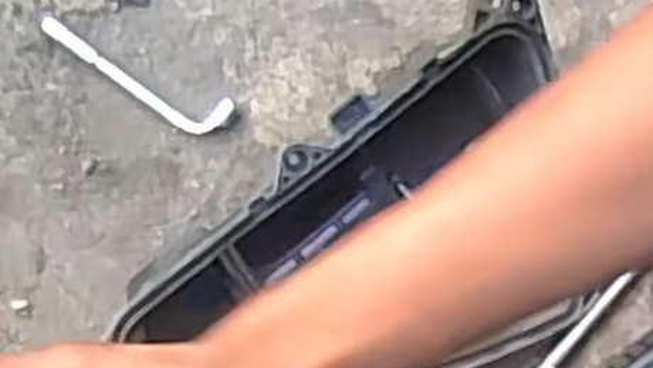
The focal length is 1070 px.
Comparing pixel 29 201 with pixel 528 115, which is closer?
pixel 528 115

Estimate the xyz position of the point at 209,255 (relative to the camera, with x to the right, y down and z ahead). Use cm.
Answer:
(-5.5, 3.4, 51.2)

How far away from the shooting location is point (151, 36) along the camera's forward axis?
24.93 inches

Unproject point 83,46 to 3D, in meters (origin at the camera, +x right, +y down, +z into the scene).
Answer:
(-0.139, -0.079, 0.628)

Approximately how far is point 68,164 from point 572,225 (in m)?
0.351

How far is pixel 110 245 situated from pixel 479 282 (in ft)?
0.968

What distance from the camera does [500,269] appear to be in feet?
1.219

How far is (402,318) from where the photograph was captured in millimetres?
381

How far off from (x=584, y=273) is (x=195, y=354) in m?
0.142

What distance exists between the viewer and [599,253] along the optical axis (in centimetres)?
36.8

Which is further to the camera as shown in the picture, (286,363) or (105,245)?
(105,245)

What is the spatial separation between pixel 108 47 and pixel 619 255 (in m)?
0.363

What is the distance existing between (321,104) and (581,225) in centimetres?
28.2

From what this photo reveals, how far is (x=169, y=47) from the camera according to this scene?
631 millimetres

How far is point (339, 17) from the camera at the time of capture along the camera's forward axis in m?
0.632

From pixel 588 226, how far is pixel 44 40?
1.253ft

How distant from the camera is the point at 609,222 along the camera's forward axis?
0.360 meters

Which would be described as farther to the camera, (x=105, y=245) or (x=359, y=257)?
(x=105, y=245)

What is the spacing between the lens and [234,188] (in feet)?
2.011

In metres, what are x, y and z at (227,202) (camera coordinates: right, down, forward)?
(-0.056, 0.011, 0.612)

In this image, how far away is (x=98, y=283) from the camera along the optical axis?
0.609m
